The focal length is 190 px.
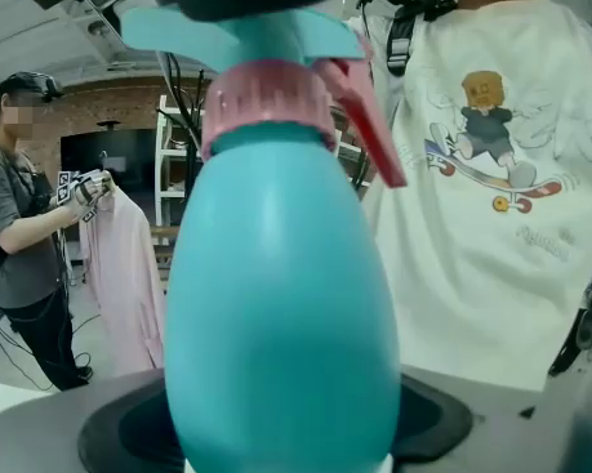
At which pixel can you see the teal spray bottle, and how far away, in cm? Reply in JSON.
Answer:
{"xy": [281, 353], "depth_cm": 4.4}

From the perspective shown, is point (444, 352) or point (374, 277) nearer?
point (374, 277)

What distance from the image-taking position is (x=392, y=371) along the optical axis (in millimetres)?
57

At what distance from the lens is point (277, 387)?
0.134ft

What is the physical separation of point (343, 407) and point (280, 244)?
0.051 m

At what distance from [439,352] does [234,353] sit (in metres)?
0.175

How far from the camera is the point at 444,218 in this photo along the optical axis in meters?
0.159

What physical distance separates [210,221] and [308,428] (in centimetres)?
6.7

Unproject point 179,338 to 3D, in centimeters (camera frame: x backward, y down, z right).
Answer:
(-4.8, 3.0, -3.6)

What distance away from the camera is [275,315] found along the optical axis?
0.047m

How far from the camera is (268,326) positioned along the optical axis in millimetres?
46

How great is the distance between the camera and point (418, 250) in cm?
17.3

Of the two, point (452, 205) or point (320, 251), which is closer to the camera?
point (320, 251)

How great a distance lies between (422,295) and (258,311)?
17.0cm

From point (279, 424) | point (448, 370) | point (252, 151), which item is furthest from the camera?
point (448, 370)

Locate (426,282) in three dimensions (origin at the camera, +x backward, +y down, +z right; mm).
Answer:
(-157, 39, 120)

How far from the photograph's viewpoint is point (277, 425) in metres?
0.037

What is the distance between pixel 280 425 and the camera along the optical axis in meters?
0.037
